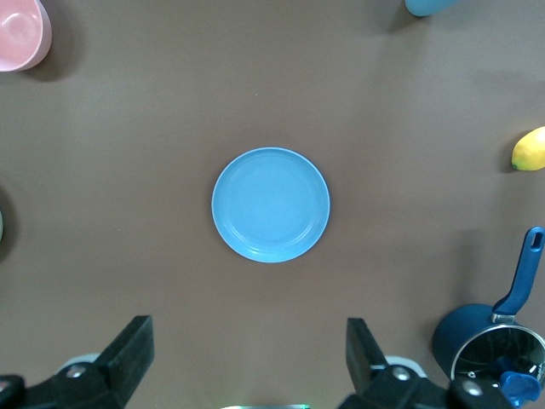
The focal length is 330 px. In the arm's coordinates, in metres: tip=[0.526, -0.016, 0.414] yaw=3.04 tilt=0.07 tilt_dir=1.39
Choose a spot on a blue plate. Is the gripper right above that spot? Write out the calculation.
Blue plate: at (271, 195)
Going straight down, the gripper lands at: (267, 196)
Error right in the picture ~ 0.007 m
Error up in the picture ~ 0.001 m
Picture right, in the arm's axes = (cos(yaw), sin(yaw)) = (cos(3.04), sin(3.04)) = (-0.995, 0.101)
Picture up, in the arm's axes = (-sin(yaw), cos(yaw)) = (-0.101, -0.995)
Move = error right * picture right + error up * picture up = 0.007 * (-0.995, 0.101) + 0.001 * (-0.101, -0.995) = (-0.007, 0.000) m
New position = tip + move = (0.526, -0.016) + (-0.007, 0.000) = (0.519, -0.016) m
Distance to move = sqrt((-0.007)**2 + 0.000**2) = 0.007 m
Lined up (within 0.02 m)? 0.007 < 0.02, so yes
